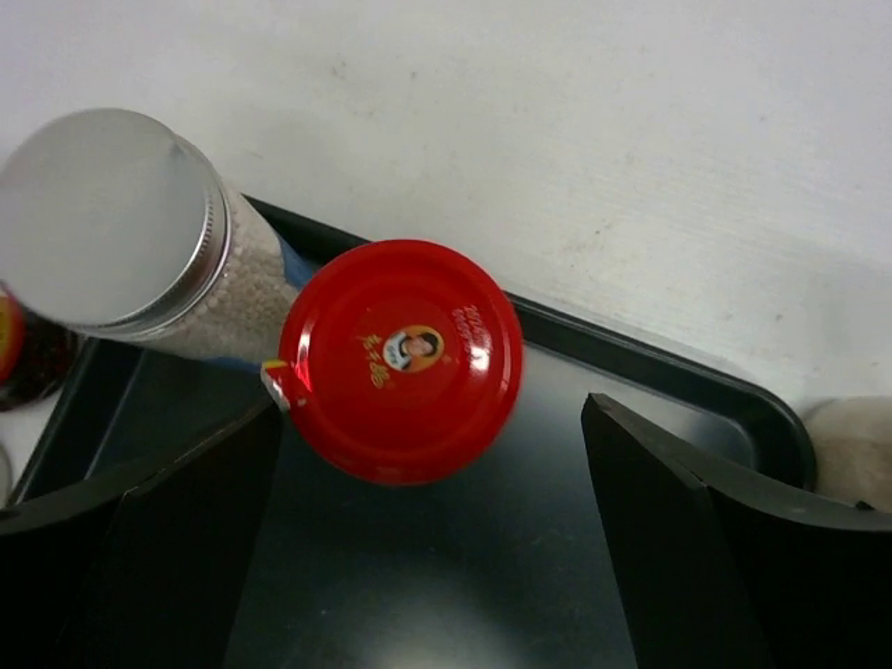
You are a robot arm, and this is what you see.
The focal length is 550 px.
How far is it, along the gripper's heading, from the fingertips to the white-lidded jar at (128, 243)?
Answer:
The remaining forward travel before the fingers are even with the white-lidded jar at (128, 243) is 2.5 cm.
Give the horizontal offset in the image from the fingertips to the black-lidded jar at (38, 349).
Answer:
For the fingers to line up with the black-lidded jar at (38, 349), the hand should shift 18.6 cm left.
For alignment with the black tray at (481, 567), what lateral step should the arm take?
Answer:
Taken left-right from the claw, the black tray is located 2.1 cm right.
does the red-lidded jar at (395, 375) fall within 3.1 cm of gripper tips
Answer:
Yes
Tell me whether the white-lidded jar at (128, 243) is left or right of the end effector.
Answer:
In this image, the white-lidded jar at (128, 243) sits on the gripper's left.
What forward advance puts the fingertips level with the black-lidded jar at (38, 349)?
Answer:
The black-lidded jar at (38, 349) lies ahead of the gripper tips, along the gripper axis, by 7.9 cm.
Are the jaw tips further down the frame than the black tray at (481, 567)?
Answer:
No.
